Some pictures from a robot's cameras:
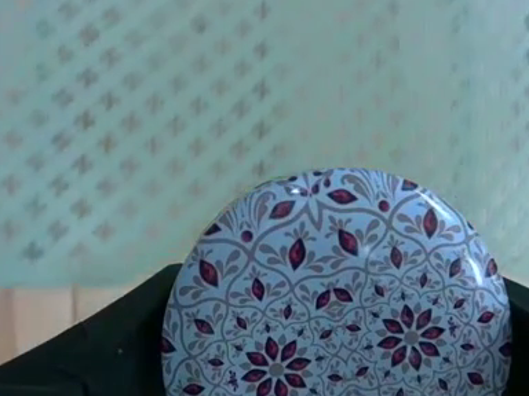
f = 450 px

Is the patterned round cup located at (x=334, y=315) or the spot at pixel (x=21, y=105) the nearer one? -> the patterned round cup located at (x=334, y=315)
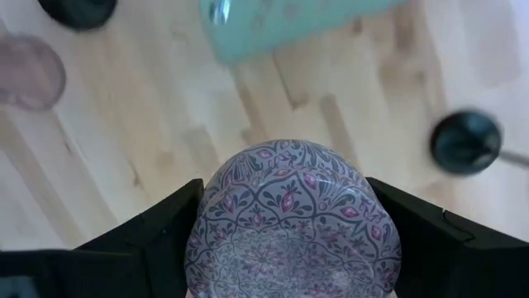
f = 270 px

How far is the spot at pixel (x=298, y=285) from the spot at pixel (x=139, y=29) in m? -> 0.264 m
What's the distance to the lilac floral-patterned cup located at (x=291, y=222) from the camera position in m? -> 0.073 m
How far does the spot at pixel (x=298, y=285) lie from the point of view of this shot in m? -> 0.079 m
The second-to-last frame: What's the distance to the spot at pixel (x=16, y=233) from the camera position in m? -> 0.162 m
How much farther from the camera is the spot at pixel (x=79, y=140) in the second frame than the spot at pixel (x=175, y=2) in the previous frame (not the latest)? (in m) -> 0.101 m
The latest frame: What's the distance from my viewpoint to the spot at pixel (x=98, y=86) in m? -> 0.265 m
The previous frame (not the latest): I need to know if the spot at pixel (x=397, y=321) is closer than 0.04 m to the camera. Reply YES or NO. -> NO
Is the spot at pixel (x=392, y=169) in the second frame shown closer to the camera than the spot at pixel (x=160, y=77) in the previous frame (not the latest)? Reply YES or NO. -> NO
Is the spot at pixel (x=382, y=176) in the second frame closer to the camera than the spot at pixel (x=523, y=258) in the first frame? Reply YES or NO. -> NO
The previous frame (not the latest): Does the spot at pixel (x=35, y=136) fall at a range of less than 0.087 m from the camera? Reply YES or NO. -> NO
